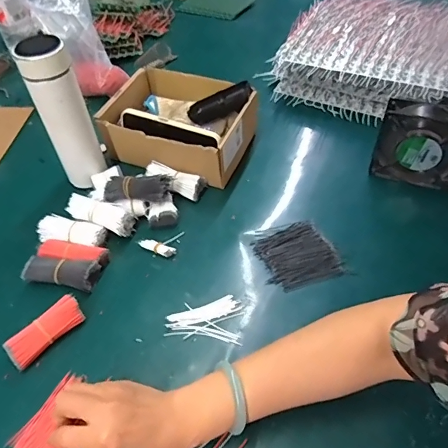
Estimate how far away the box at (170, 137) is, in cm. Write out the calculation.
Edges: (101, 107), (249, 147)
True span ≈ 25.7 cm
Apparent span = √((249 - 101)² + (147 - 107)²) = 153 px
Focal length ≈ 420 px
Depth = focal length · true span / apparent span = 420 · 25.7 / 153 = 70.5 cm
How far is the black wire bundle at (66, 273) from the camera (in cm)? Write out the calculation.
Edges: (24, 264), (99, 277)
True span ≈ 10.0 cm
Apparent span = √((99 - 24)² + (277 - 264)²) = 76 px
Depth = focal length · true span / apparent span = 420 · 10.0 / 76 = 55.3 cm
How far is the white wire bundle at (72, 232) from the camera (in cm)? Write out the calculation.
Edges: (36, 228), (107, 233)
True span ≈ 10.2 cm
Apparent span = √((107 - 36)² + (233 - 228)²) = 71 px
Depth = focal length · true span / apparent span = 420 · 10.2 / 71 = 60.3 cm
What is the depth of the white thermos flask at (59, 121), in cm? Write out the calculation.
Edges: (23, 39), (90, 188)
True span ≈ 23.7 cm
Apparent span = √((90 - 23)² + (188 - 39)²) = 163 px
Depth = focal length · true span / apparent span = 420 · 23.7 / 163 = 61.1 cm
